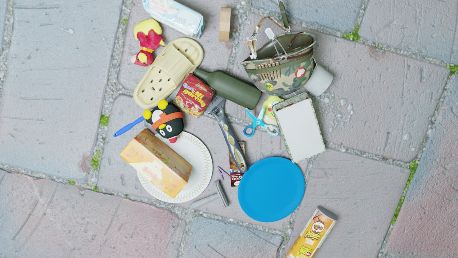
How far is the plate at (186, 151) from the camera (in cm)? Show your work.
Edge pixels: (136, 171), (212, 171)
Actual size ~ 24.4 cm
Apparent size = 212 - 136 = 76 px
Focal length ~ 330 px
Depth = focal length * actual size / apparent size = 330 * 24.4 / 76 = 105.9 cm
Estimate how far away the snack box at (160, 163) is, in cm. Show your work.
Edge pixels: (131, 140), (185, 185)
Actual size ~ 20.7 cm
Apparent size = sqrt((185 - 131)**2 + (185 - 140)**2) = 70 px
Depth = focal length * actual size / apparent size = 330 * 20.7 / 70 = 97.6 cm
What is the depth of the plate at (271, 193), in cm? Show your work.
Edge pixels: (237, 189), (304, 189)
Actual size ~ 21.5 cm
Apparent size = 304 - 237 = 67 px
Depth = focal length * actual size / apparent size = 330 * 21.5 / 67 = 105.9 cm
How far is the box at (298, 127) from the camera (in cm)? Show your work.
Edge pixels: (289, 98), (310, 157)
Actual size ~ 18.9 cm
Apparent size = sqrt((310 - 289)**2 + (157 - 98)**2) = 63 px
Depth = focal length * actual size / apparent size = 330 * 18.9 / 63 = 99.0 cm
